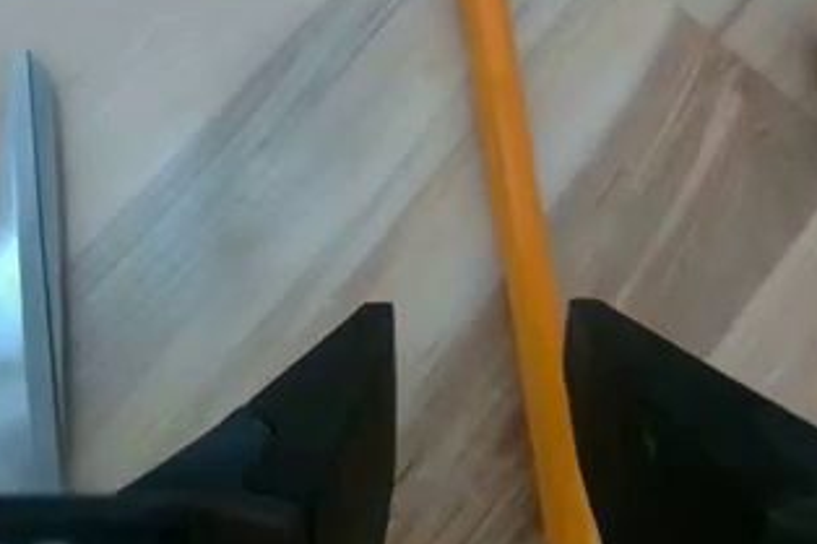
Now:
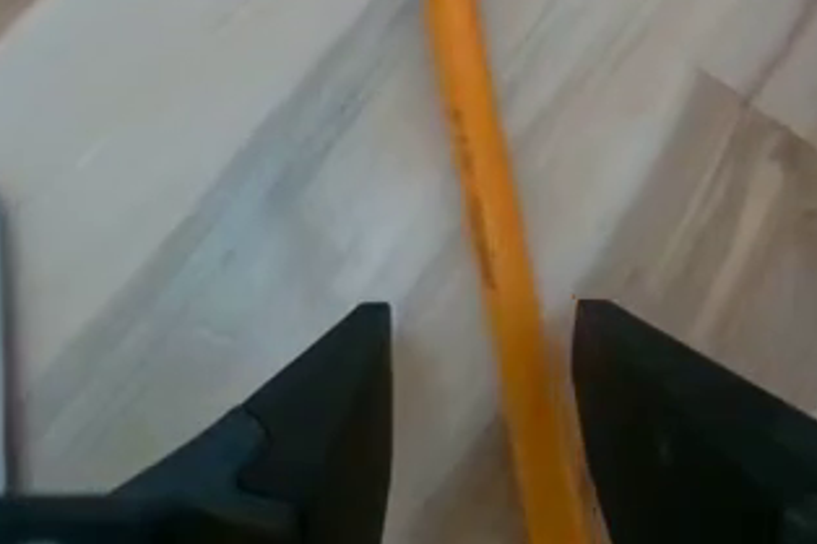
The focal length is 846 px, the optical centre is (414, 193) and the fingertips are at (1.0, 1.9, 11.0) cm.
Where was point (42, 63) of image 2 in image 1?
out of view
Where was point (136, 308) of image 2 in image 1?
[182, 180]
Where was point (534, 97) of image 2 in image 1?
[541, 22]
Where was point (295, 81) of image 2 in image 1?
out of view
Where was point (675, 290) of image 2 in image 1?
[652, 188]
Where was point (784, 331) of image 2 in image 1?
[735, 226]
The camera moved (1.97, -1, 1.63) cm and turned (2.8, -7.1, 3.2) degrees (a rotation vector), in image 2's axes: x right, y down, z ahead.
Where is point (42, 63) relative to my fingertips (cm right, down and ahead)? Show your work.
In image 1: out of view, so can't triangulate
Depth ≈ 12.8 cm
Right of the camera = (x - centre x) · depth / focal length = (42 - 414) · 12.8 / 846 = -5.6 cm
Down from the camera = (y - centre y) · depth / focal length = (63 - 193) · 12.8 / 846 = -2.0 cm
From the fingertips = (right, down, depth) - fingertips = (-5.6, -2.0, 12.8) - (1.0, 1.9, 11.0) = (-6.6, -3.9, 1.8) cm
Is that point where the fingertips would close? no
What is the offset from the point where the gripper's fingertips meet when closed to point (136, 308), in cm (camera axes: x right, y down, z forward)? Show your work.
In image 1: (182, 180)
Lens distortion: small
Without the rotation = (182, 180) rotated by (-2.8, 7.1, -3.2) degrees = (292, 231)
Parallax in x = 292 - 136 = 156 px
Pixels from centre = 292 - 414 = -122 px
Depth = (focal length · move right - pixels from centre · move ahead) / parallax = (846 · 1.97 - (-122) · 1.63) / 156 = (1666.62 - (-198.86)) / 156 = 1865.48 / 156 = 12.0 cm
Right of the camera = (x - centre x) · depth / focal length = (136 - 414) · 12.0 / 846 = -3.9 cm
Down from the camera = (y - centre y) · depth / focal length = (308 - 193) · 12.0 / 846 = 1.6 cm
From the fingertips = (right, down, depth) - fingertips = (-3.9, 1.6, 12.0) - (1.0, 1.9, 11.0) = (-4.9, -0.3, 1.0) cm
Is that point where the fingertips would close? maybe
